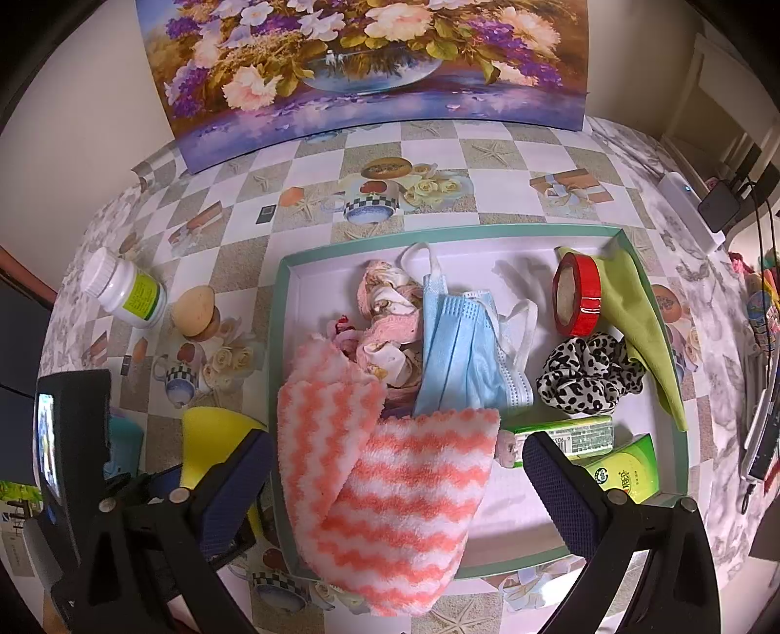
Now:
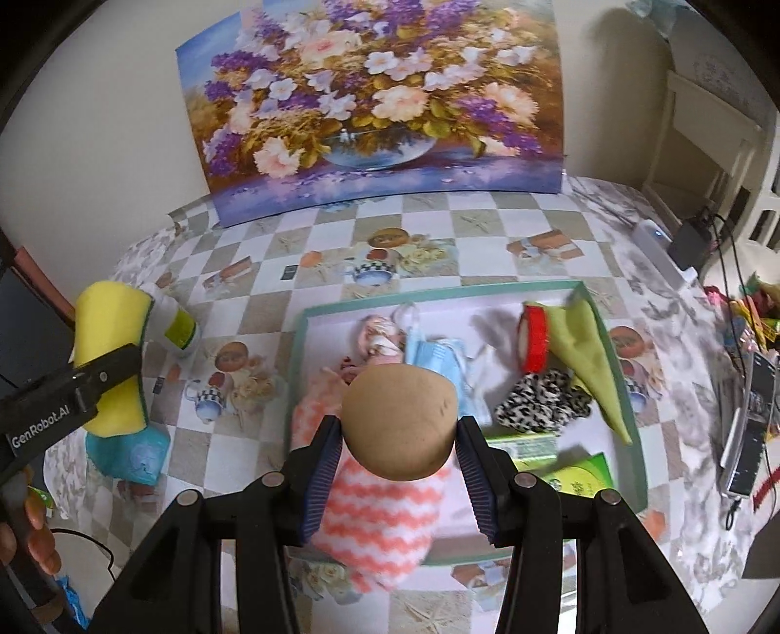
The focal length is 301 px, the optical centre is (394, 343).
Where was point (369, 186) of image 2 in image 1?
[361, 113]
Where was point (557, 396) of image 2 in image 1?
[607, 368]
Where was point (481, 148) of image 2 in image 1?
[495, 74]
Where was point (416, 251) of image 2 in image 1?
[421, 183]
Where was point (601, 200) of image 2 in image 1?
[623, 144]
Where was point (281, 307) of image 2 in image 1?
[257, 256]
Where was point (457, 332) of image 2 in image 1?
[483, 282]
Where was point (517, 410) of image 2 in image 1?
[567, 387]
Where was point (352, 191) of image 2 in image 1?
[340, 119]
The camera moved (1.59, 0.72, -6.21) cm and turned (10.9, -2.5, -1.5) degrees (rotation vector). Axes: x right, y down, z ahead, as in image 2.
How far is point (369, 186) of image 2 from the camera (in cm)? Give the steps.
Same point in image 1: (361, 113)
Lens distortion: too large to triangulate
Depth by eye ≈ 40.6 cm
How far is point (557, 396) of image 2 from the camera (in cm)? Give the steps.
Same point in image 1: (607, 368)
Lens distortion: too large to triangulate
Depth by eye ≈ 20.6 cm
